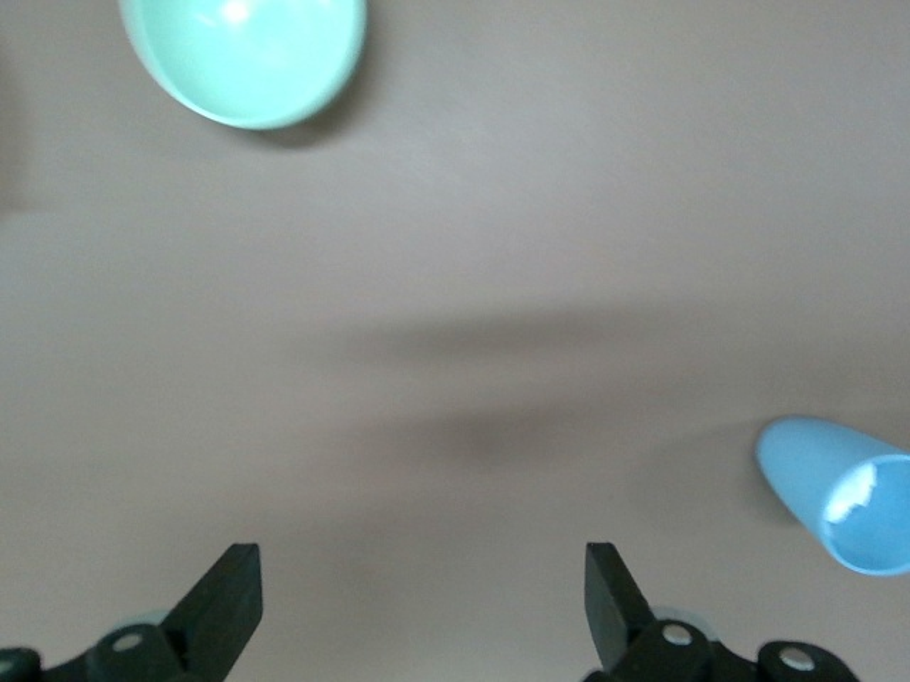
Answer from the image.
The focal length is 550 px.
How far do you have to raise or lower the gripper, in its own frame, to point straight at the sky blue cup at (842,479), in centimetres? 3.3cm down
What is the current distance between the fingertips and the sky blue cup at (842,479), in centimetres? 29.8cm
